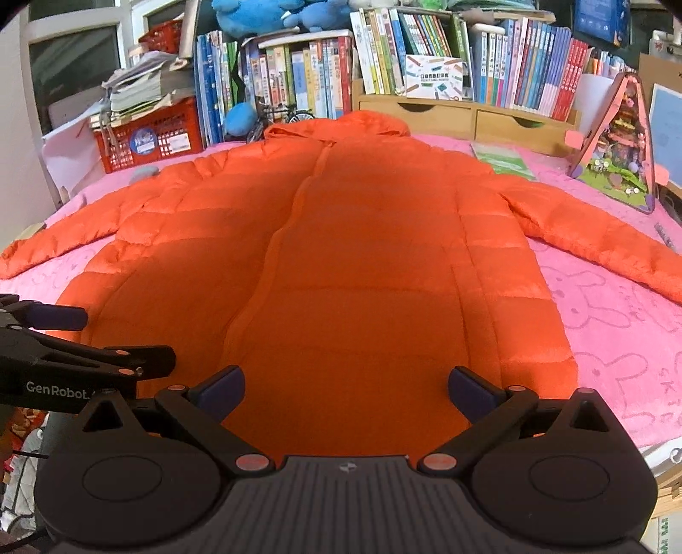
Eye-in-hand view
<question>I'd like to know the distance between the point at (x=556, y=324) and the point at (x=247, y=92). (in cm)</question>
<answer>70.2 centimeters</answer>
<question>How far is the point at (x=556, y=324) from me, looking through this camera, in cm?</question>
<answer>17.4 centimeters</answer>
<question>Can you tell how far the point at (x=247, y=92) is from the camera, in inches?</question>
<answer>22.6 inches</answer>
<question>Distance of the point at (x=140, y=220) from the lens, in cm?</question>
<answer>30.5 centimeters</answer>
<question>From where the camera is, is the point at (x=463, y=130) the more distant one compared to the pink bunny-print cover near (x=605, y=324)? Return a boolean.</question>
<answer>true</answer>
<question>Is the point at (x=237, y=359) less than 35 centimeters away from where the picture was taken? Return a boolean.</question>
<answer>true</answer>
